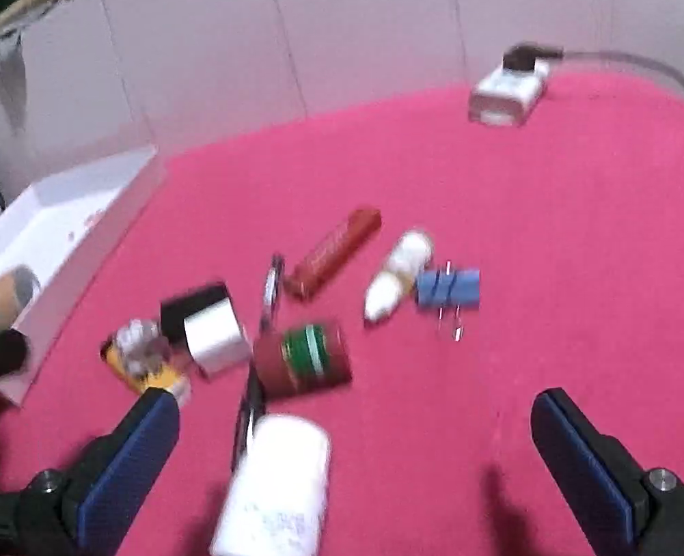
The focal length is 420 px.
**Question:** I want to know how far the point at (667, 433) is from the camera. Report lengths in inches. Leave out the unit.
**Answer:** 5.0

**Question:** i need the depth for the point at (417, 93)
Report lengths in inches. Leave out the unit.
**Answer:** 17.6

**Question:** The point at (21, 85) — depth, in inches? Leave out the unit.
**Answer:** 15.6

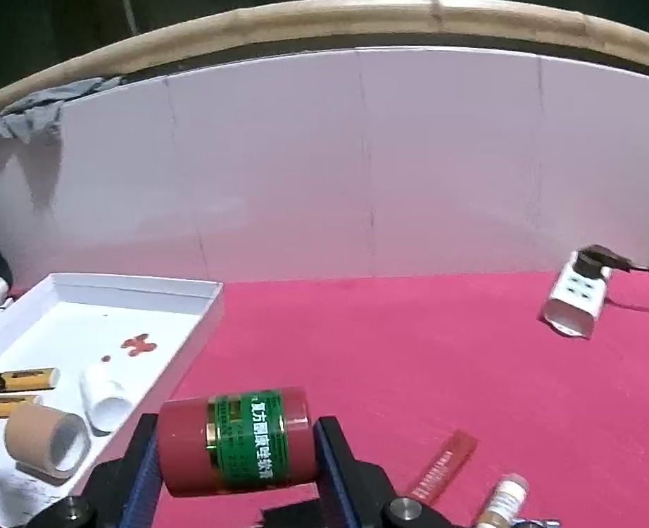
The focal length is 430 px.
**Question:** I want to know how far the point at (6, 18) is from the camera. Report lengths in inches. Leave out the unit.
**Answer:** 18.4

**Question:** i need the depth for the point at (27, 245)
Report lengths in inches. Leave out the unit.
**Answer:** 19.2

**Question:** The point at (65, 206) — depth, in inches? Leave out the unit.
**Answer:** 18.3

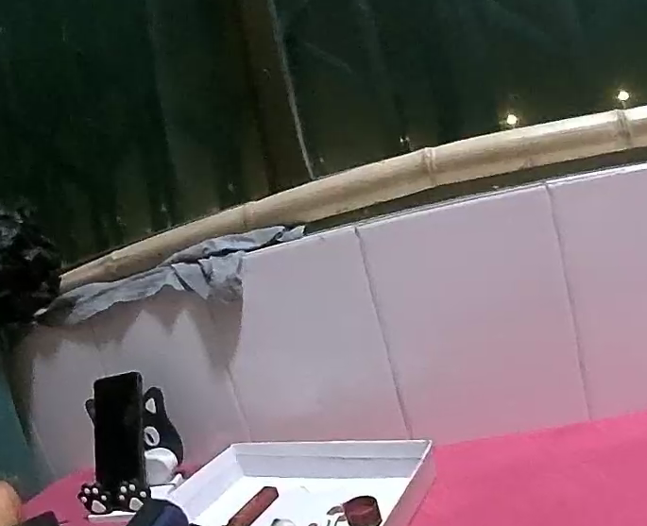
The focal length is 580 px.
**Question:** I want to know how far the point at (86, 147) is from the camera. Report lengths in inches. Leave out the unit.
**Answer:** 34.8

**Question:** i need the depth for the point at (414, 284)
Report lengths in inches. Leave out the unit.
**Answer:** 22.9

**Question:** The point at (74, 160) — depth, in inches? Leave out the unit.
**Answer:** 35.3

